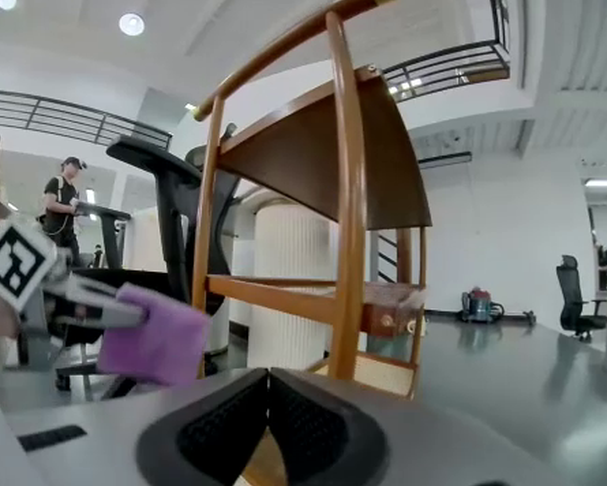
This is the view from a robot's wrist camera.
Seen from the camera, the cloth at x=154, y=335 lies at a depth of 7.5 inches.
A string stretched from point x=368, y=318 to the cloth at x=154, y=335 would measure 9.2 inches.
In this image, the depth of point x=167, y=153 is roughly 14.0 inches.
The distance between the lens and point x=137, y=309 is 7.1 inches.
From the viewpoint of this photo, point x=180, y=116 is 183.7 inches away.
